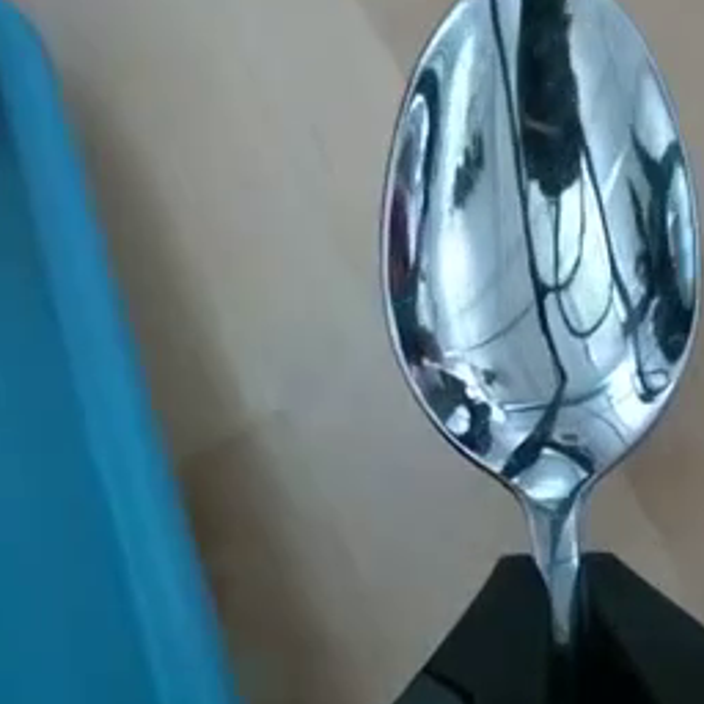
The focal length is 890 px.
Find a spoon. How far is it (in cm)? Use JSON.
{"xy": [543, 232], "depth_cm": 10.0}
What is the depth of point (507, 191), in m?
0.10
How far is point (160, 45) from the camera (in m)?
0.19
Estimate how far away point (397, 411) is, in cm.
15.3
